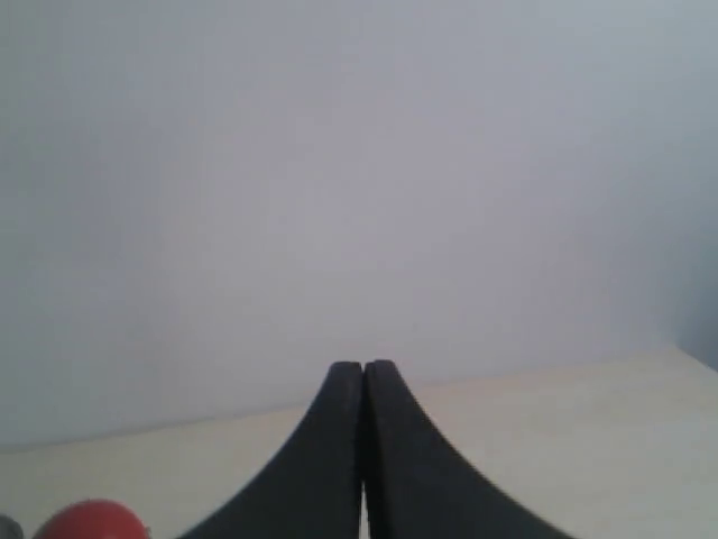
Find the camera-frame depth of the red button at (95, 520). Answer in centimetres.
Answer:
43.0 cm
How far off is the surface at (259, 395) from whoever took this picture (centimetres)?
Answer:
70.0 cm
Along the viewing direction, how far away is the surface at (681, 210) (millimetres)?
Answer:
665 mm
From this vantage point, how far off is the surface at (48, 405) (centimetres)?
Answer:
69.3 cm
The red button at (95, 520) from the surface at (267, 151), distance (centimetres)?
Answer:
38.9 cm
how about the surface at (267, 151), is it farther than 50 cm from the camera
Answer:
yep
